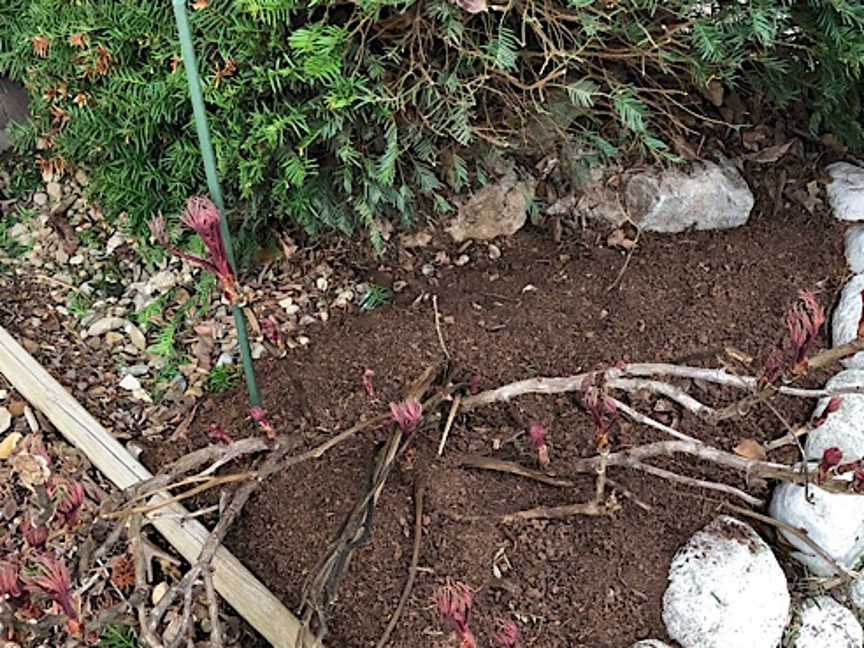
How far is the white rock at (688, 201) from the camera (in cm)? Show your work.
Edge pixels: (624, 204), (752, 192)
Real span ≈ 39.1 cm
Span in pixels = √((752 - 624)² + (204 - 192)²) = 129 px
Focal length ≈ 1100 px
Distance from the camera = focal length · real span / span in pixels = 1100 · 39.1 / 129 = 333.4 cm
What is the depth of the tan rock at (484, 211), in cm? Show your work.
Edge pixels: (449, 236), (533, 182)
Real span ≈ 29.7 cm
Span in pixels = √((533 - 449)² + (236 - 182)²) = 100 px
Distance from the camera = focal length · real span / span in pixels = 1100 · 29.7 / 100 = 326.7 cm
